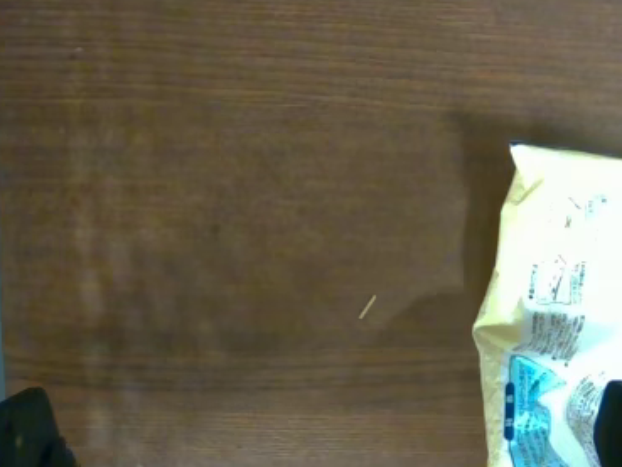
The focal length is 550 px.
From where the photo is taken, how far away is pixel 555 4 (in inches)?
12.42

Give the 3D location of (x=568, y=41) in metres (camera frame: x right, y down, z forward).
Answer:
(0.153, -0.114, 0.316)

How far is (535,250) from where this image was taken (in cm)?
29.3

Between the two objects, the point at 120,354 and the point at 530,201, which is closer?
the point at 530,201

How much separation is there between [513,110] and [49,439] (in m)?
0.295

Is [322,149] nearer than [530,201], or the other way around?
[530,201]

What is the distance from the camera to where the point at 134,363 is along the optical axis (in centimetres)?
32.0

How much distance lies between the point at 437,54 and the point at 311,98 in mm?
79

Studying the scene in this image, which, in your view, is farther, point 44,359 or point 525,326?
point 44,359

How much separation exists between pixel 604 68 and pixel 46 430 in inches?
13.30

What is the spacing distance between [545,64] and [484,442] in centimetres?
22.6

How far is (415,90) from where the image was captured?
317mm

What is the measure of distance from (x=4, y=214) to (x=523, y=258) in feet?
0.965

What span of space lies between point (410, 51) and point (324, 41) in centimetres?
5.1

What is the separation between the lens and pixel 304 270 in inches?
12.54

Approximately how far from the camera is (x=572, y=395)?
0.275m

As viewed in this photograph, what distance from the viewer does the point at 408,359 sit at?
1.045ft

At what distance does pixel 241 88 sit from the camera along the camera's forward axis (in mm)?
318

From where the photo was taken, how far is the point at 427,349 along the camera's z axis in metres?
0.318

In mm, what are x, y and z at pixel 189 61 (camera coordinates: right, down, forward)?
(-70, -100, 318)

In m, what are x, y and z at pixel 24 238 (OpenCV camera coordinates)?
(-0.165, 0.003, 0.320)
